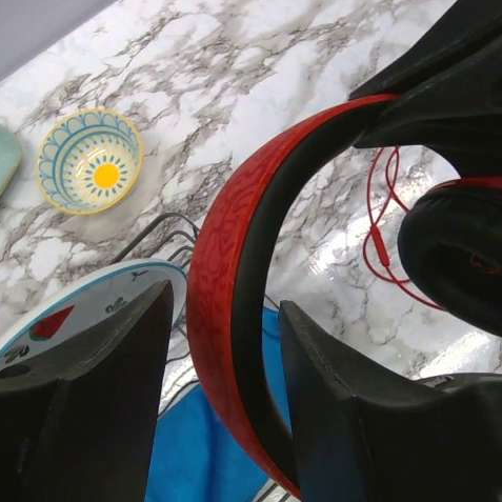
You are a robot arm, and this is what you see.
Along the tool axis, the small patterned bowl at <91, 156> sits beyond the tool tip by thirty-three centimetres.
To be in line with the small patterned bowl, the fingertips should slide seventeen centimetres left.
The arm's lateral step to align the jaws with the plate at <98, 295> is ten centimetres left.
